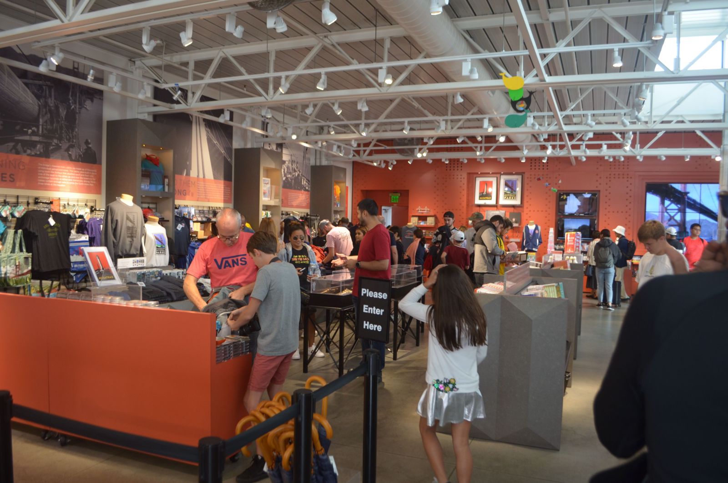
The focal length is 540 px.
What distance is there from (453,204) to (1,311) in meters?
15.5

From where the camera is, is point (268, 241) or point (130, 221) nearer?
point (268, 241)

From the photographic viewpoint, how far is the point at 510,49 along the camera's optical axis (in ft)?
30.0

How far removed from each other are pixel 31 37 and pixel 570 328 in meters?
6.58

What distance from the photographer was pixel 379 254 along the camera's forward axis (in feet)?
16.6

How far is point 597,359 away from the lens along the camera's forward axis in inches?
260

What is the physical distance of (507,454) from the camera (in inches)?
147

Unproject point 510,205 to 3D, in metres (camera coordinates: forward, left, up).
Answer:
(17.64, -4.78, 1.17)

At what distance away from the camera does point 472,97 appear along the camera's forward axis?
971 centimetres

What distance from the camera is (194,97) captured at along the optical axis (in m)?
9.01

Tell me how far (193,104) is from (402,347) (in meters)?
5.48

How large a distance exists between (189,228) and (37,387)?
7.00 metres

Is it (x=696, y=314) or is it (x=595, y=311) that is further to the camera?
(x=595, y=311)

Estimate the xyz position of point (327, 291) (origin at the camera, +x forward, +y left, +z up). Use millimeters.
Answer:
(5723, 388, -533)

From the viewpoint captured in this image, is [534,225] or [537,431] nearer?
[537,431]

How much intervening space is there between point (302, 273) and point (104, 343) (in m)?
2.91

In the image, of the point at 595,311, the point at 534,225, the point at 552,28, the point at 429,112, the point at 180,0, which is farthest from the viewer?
the point at 534,225

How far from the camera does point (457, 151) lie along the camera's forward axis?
18.8 meters

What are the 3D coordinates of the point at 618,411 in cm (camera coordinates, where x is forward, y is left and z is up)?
(103, -49, -33)

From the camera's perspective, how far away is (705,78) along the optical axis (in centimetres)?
681

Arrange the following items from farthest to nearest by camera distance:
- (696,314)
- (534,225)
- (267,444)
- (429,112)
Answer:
1. (534,225)
2. (429,112)
3. (267,444)
4. (696,314)

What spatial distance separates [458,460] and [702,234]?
15.9 metres

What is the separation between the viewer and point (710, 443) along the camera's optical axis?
0.95 metres
